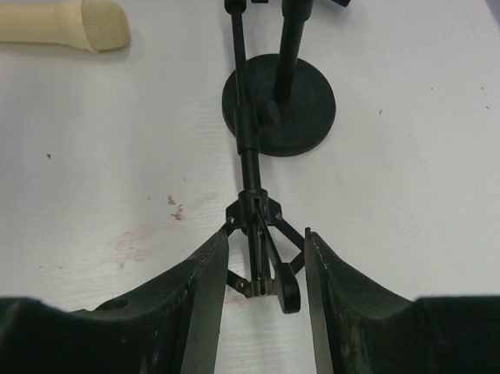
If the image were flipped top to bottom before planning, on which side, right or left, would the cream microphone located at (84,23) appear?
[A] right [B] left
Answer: [B] left
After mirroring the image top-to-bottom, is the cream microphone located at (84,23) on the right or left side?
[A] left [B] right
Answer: [A] left
